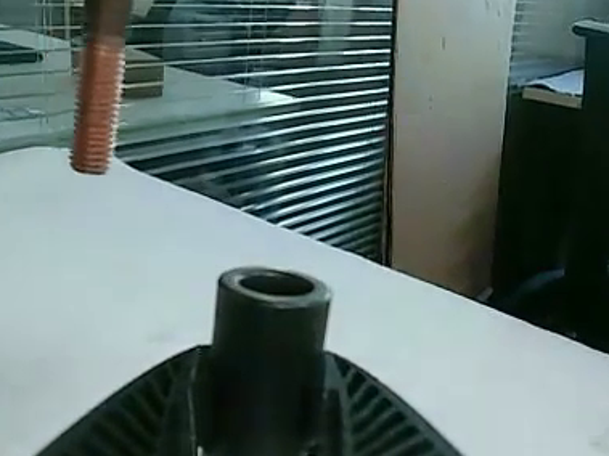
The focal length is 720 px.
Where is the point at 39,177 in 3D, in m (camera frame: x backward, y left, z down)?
(-0.691, 0.254, -0.048)

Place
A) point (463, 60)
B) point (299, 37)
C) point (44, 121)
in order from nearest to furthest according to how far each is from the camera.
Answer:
1. point (44, 121)
2. point (299, 37)
3. point (463, 60)

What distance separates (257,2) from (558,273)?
1.795ft

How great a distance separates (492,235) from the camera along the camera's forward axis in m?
1.64

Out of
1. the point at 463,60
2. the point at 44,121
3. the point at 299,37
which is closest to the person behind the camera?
the point at 44,121

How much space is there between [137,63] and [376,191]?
1.806 ft

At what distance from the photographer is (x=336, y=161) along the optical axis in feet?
4.01

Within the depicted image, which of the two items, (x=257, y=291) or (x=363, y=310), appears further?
(x=363, y=310)

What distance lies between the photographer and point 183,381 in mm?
120

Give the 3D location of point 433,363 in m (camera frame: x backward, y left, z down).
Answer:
(-0.438, -0.078, 0.082)

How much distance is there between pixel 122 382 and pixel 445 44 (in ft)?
3.41

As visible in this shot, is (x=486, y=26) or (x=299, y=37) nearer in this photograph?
(x=299, y=37)

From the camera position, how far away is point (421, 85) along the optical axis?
1.24 m

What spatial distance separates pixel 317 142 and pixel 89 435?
1.08 m

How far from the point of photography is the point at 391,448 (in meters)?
0.10

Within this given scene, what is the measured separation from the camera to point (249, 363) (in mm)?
120

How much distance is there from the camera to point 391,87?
119.0 cm

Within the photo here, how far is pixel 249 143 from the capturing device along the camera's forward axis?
1.07 m

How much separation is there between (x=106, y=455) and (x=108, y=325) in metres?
0.35

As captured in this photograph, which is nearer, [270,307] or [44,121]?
[270,307]

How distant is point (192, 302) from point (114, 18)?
0.34 meters

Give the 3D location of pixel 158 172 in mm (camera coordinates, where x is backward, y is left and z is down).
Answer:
(-950, 192, -73)

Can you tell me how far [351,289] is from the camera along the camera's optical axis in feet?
1.73
